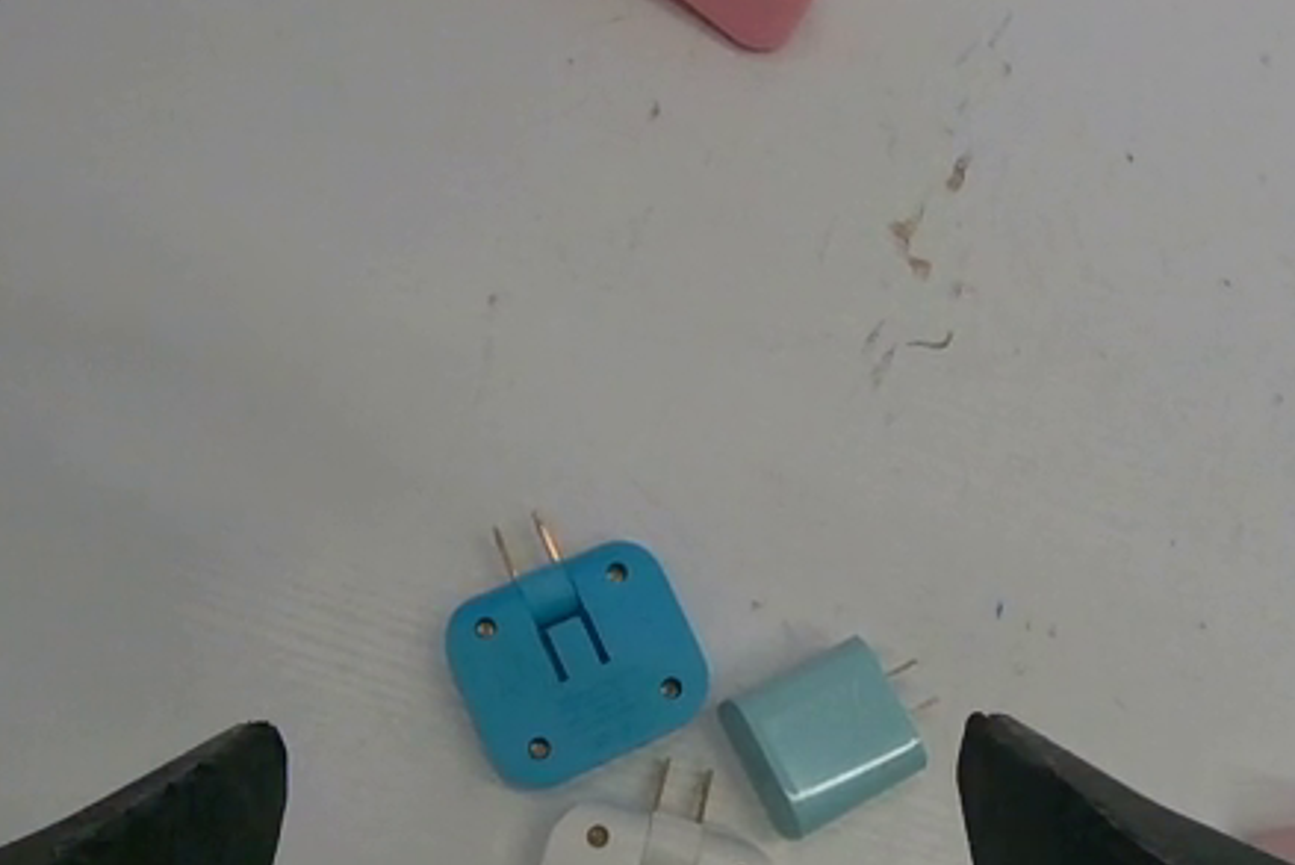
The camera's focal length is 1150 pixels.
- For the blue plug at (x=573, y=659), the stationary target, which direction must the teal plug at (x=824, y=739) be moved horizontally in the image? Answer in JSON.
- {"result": "left"}
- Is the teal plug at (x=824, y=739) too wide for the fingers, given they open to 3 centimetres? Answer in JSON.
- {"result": true}
